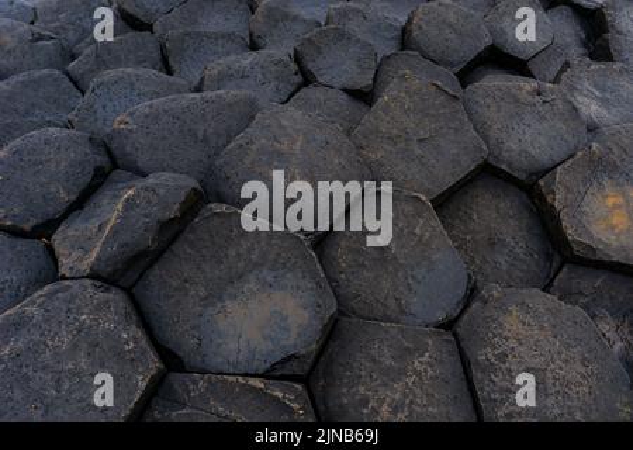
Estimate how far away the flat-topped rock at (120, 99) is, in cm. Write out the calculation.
Edges: (73, 128), (171, 75)
True size ≈ 33.0 cm
Size in pixels = √((171 − 73)² + (128 − 75)²) = 111 px
Focal length ≈ 580 px
Depth = focal length × true size ÷ size in pixels = 580 × 33.0 ÷ 111 = 172.4 cm
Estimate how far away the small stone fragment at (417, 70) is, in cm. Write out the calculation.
Edges: (372, 91), (461, 87)
True size ≈ 28.6 cm
Size in pixels = √((461 − 372)² + (91 − 87)²) = 89 px
Depth = focal length × true size ÷ size in pixels = 580 × 28.6 ÷ 89 = 186.4 cm
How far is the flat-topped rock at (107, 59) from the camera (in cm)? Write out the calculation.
Edges: (67, 72), (160, 48)
True size ≈ 34.9 cm
Size in pixels = √((160 − 67)² + (72 − 48)²) = 96 px
Depth = focal length × true size ÷ size in pixels = 580 × 34.9 ÷ 96 = 210.9 cm
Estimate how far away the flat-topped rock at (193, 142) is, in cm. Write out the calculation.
Edges: (112, 124), (248, 124)
True size ≈ 34.9 cm
Size in pixels = 248 − 112 = 136 px
Depth = focal length × true size ÷ size in pixels = 580 × 34.9 ÷ 136 = 148.8 cm
